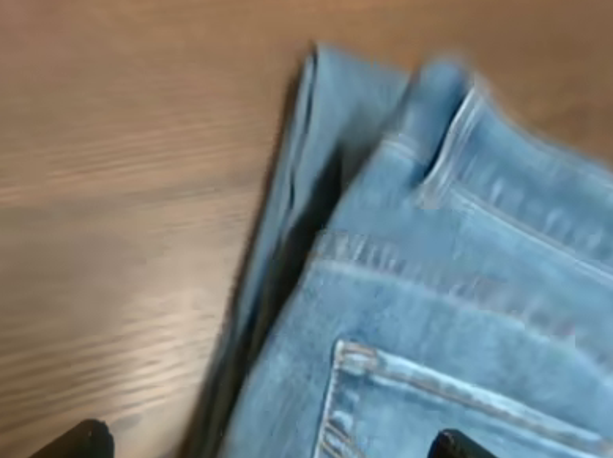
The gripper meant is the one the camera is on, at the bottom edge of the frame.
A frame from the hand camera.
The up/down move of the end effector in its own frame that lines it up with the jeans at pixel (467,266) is 0.030 metres down.
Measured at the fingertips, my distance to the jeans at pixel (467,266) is 0.166 metres.
